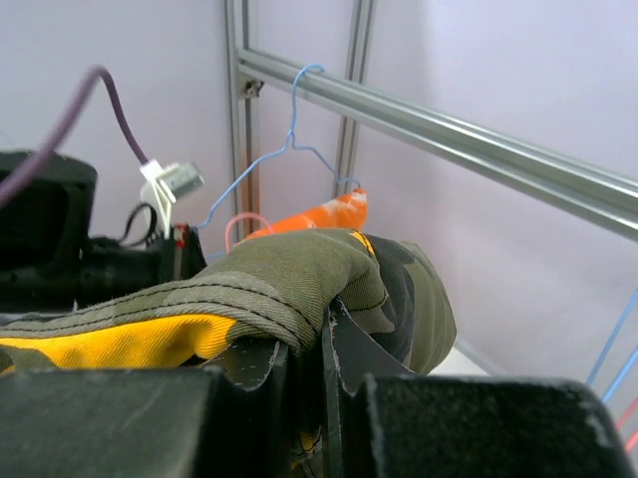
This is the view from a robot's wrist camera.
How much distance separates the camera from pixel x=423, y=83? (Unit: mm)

Approximately 684 mm

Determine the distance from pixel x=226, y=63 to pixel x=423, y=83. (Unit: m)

Approximately 0.34 m

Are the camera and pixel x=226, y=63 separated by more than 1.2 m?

No

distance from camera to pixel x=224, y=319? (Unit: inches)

Approximately 4 in

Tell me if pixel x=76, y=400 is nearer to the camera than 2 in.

Yes

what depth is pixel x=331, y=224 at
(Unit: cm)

Approximately 63 cm

